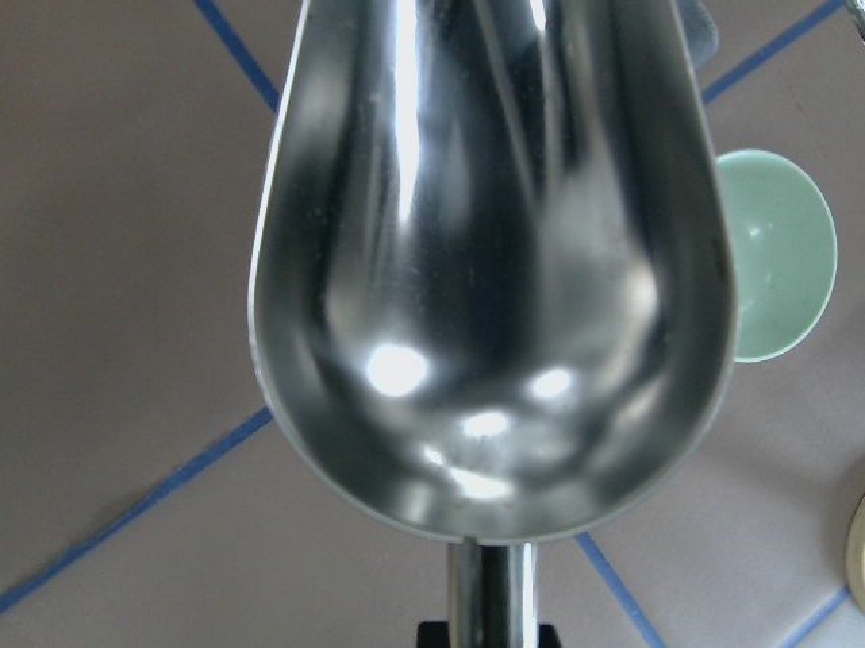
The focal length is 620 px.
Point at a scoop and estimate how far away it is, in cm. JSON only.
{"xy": [493, 286], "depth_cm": 15.0}
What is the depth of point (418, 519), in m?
0.131
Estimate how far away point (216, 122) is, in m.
0.373
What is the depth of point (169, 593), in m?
0.384
